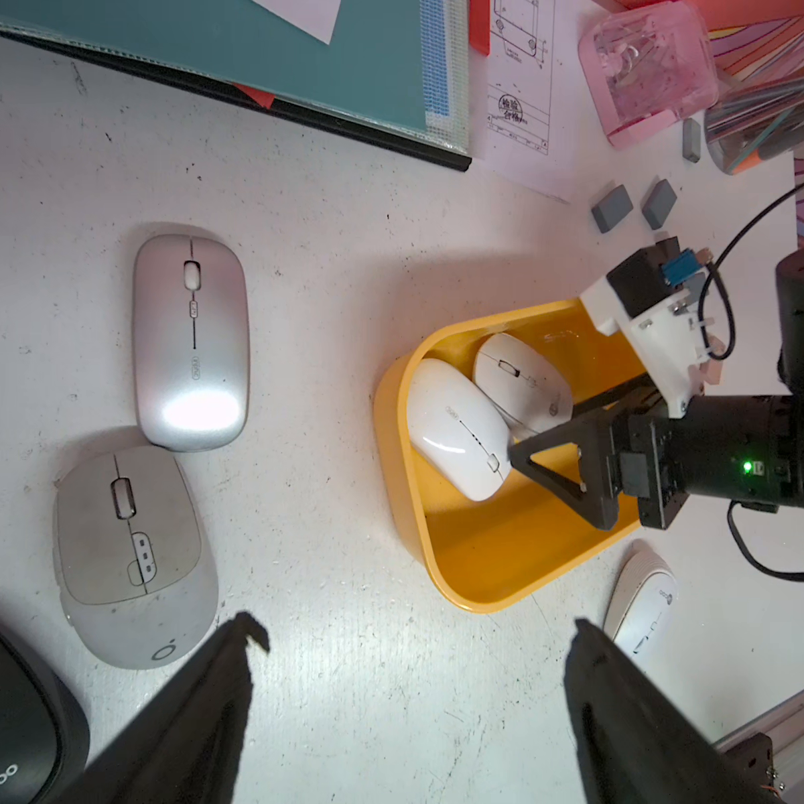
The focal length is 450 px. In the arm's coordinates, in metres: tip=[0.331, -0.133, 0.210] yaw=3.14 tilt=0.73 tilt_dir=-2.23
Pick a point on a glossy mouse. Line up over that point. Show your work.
Glossy mouse: pixel (453, 427)
Going straight down, the gripper lands at: (250, 512)
Error right in the image ≈ 0.124 m
Error up in the image ≈ 0.047 m
Image right, in the arm's axes = (cos(yaw), sin(yaw)) = (cos(3.14), sin(3.14)) = (-1.000, 0.002)
Image up, in the arm's axes = (-sin(yaw), cos(yaw)) = (-0.002, -1.000)
Move = error right × image right + error up × image up = 0.124 × (-1.000, 0.002) + 0.047 × (-0.002, -1.000) = (-0.124, -0.047) m
Target = tip + move = (0.331, -0.133) + (-0.124, -0.047) = (0.207, -0.180) m
Length of the move = √((-0.124)² + (-0.047)²) = 0.133 m
Lined up before moving (within 0.02 m)? 0.133 ≥ 0.02, so no
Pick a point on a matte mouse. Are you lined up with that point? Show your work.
Matte mouse: pixel (520, 376)
Going straight down, the gripper lands at: (250, 512)
Error right in the image ≈ 0.187 m
Error up in the image ≈ 0.083 m
Image right, in the arm's axes = (cos(yaw), sin(yaw)) = (cos(3.14), sin(3.14)) = (-1.000, 0.002)
Image up, in the arm's axes = (-sin(yaw), cos(yaw)) = (-0.002, -1.000)
Move = error right × image right + error up × image up = 0.187 × (-1.000, 0.002) + 0.083 × (-0.002, -1.000) = (-0.187, -0.083) m
Target = tip + move = (0.331, -0.133) + (-0.187, -0.083) = (0.144, -0.216) m
Length of the move = √((-0.187)² + (-0.083)²) = 0.205 m
Lined up (within 0.02 m)? 0.205 ≥ 0.02, so no
